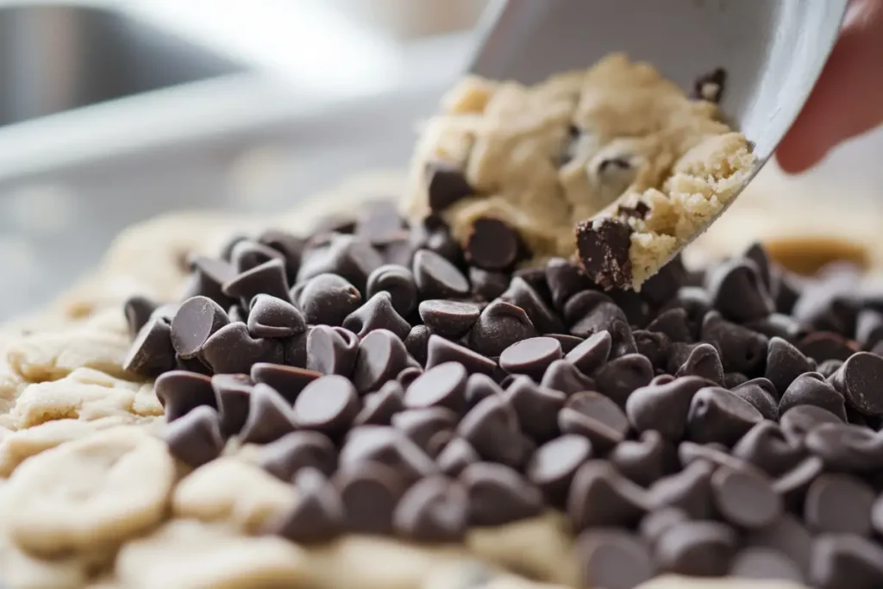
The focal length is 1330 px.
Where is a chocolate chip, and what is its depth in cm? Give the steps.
Position in the image: (387, 451)
Opposite edges: (346, 440), (436, 467)
Size in pixels = √((436 − 346)² + (467 − 440)²) = 94 px
Real size ≈ 1.1 cm
Distance = focal length × real size ÷ size in pixels = 1330 × 1.1 ÷ 94 = 15.6 cm
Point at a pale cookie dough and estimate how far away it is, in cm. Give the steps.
Position in the image: (582, 165)
Opposite edges: (415, 157), (748, 171)
Size in pixels = √((748 − 415)² + (171 − 157)²) = 333 px
Real size ≈ 5.3 cm
Distance = focal length × real size ÷ size in pixels = 1330 × 5.3 ÷ 333 = 21.2 cm
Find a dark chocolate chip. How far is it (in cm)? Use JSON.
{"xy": [697, 548], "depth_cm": 14.8}
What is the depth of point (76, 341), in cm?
20.0
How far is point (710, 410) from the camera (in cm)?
16.6
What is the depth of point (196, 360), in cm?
18.8
